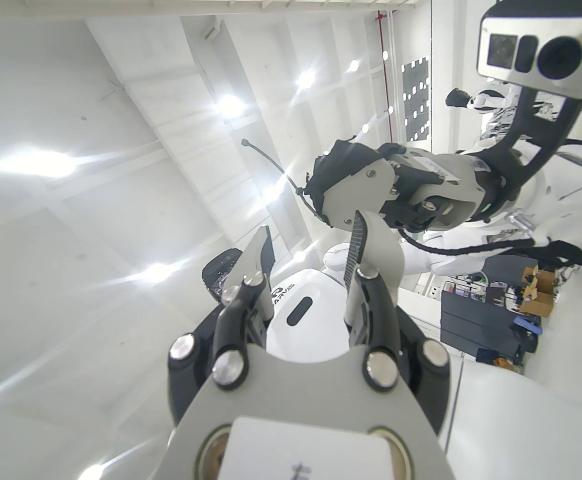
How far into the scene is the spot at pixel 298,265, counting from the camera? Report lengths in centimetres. 394.3 centimetres.
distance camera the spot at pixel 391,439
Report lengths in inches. 2.0 inches or so.
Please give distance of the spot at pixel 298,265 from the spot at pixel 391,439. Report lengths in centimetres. Approximately 396.9 centimetres.
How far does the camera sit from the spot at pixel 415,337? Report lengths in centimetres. 7.7 centimetres or so.
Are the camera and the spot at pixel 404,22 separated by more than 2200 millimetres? Yes.
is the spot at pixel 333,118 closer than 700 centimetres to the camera Yes.
